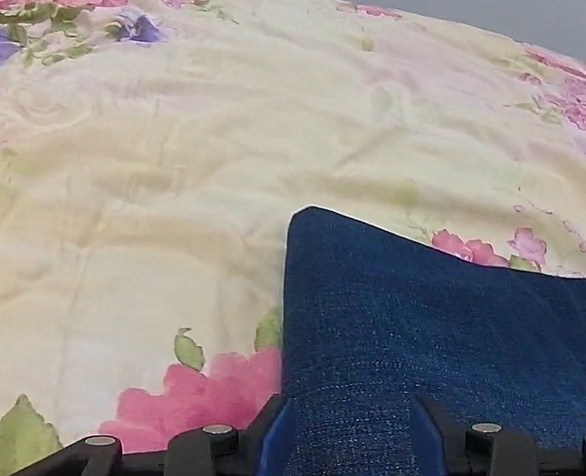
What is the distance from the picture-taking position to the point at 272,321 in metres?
0.269

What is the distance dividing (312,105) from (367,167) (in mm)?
96

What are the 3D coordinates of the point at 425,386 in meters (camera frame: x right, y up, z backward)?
(0.053, -0.060, -0.207)

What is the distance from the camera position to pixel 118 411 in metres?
0.213

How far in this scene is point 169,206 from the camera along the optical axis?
31.9 centimetres

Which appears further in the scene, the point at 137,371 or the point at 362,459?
the point at 137,371

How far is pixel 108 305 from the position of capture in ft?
0.842

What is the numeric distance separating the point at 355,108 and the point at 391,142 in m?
0.059

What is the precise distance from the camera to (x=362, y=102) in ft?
1.548

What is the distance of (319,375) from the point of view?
0.209 meters

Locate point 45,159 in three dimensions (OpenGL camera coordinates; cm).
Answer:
(-16.2, 5.3, -32.4)

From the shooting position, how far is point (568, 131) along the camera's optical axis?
520 millimetres

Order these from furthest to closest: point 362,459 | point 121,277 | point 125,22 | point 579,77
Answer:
point 579,77 → point 125,22 → point 121,277 → point 362,459

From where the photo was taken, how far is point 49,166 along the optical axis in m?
0.320

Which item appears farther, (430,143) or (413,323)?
(430,143)

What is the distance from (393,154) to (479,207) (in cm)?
7.8

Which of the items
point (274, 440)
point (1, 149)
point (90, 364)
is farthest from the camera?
point (1, 149)

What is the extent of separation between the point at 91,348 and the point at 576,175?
0.414 m

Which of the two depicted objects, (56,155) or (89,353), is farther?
(56,155)

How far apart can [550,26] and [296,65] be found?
63.06 inches

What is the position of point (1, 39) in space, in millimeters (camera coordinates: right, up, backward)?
(-311, 213, -484)

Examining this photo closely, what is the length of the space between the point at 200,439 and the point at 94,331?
0.166 meters

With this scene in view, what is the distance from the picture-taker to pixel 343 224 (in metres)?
0.284
